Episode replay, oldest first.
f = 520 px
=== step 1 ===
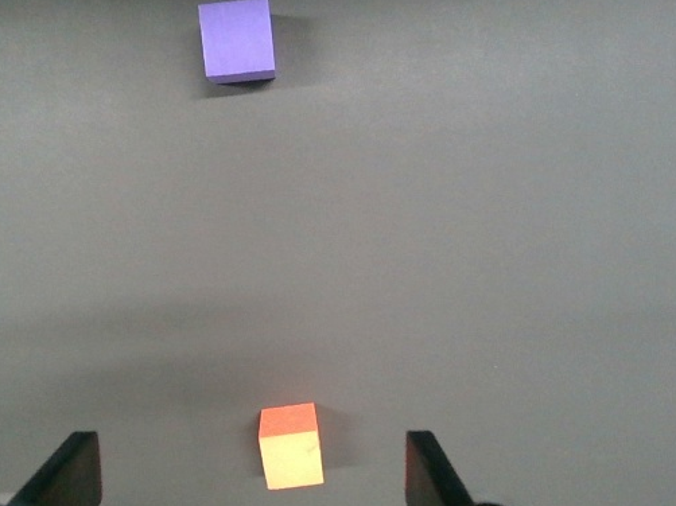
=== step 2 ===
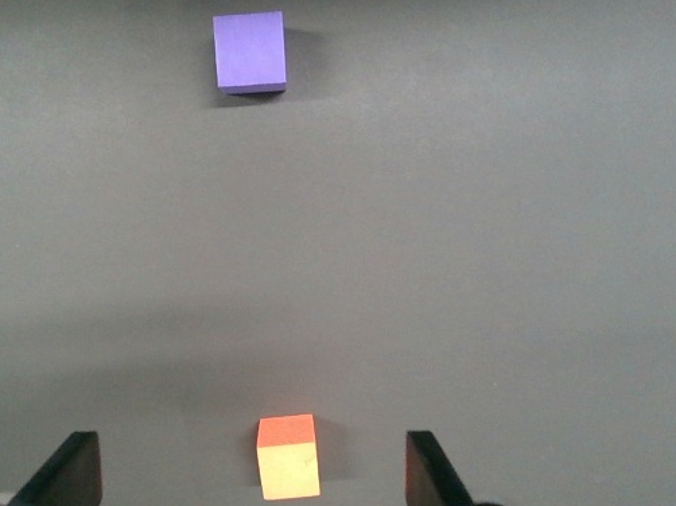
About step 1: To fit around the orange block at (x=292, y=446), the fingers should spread 6 cm.
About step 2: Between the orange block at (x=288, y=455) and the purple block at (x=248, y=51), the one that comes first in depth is the purple block.
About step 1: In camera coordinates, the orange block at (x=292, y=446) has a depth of 54 cm.
